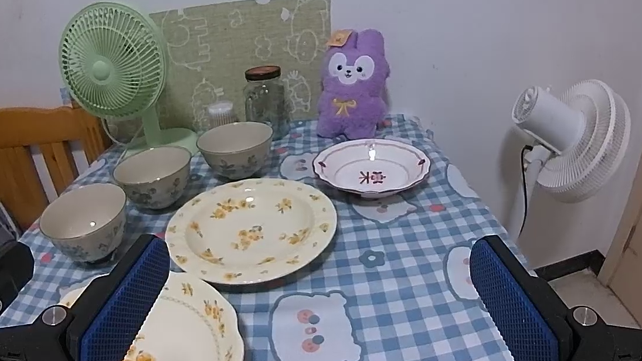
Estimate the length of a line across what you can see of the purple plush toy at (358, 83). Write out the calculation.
Physical size ≈ 12.0 cm
Edges: (322, 81), (384, 86)
Size in pixels = √((384 − 322)² + (86 − 81)²) = 62 px
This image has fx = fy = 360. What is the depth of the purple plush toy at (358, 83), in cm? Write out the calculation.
Distance from the camera = focal length × physical size / size in pixels = 360 × 12.0 / 62 = 69.7 cm
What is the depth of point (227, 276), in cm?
32.8
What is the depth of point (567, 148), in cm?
64.2
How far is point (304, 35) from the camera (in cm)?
73.8
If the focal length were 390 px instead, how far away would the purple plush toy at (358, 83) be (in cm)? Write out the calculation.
Distance from the camera = focal length × physical size / size in pixels = 390 × 12.0 / 62 = 75.5 cm
